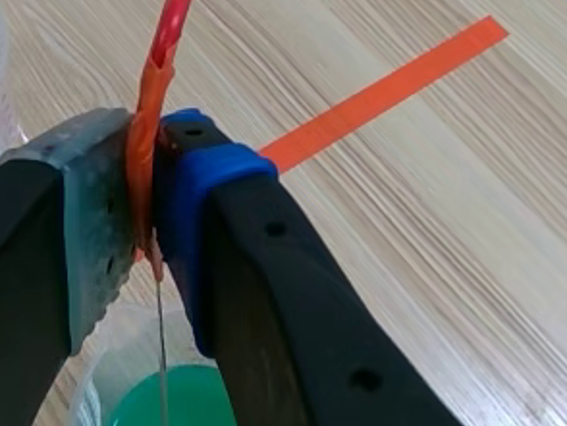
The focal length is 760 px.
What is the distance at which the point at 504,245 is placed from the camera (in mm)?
434

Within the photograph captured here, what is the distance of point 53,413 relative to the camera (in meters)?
0.363

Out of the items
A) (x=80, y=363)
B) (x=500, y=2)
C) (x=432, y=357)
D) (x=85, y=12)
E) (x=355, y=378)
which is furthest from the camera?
(x=500, y=2)

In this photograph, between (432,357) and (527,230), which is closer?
(432,357)

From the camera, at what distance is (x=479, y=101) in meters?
0.476

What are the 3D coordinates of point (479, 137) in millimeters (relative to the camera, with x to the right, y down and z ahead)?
(117, -46, 463)

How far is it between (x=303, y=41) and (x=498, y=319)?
20.4cm

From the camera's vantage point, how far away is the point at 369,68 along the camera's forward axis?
47.8cm

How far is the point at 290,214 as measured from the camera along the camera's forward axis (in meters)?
0.096

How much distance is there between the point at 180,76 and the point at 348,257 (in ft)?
0.494

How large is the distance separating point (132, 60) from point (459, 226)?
218mm

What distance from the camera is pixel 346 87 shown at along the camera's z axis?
1.538 feet

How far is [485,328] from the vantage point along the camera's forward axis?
0.411 meters

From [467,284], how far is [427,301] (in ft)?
0.084

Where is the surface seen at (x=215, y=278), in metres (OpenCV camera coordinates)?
(-0.009, 0.009, 0.105)

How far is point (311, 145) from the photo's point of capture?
448 millimetres

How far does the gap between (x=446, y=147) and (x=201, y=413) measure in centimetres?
21.3

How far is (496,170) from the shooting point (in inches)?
17.90

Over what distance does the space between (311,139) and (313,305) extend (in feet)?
1.233

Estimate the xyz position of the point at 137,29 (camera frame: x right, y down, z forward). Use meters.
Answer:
(-0.093, -0.117, 0.470)

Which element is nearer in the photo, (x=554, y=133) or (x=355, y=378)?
(x=355, y=378)

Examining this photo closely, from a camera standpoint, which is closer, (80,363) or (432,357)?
(80,363)

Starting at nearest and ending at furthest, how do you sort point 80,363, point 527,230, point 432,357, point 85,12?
point 80,363 < point 432,357 < point 527,230 < point 85,12
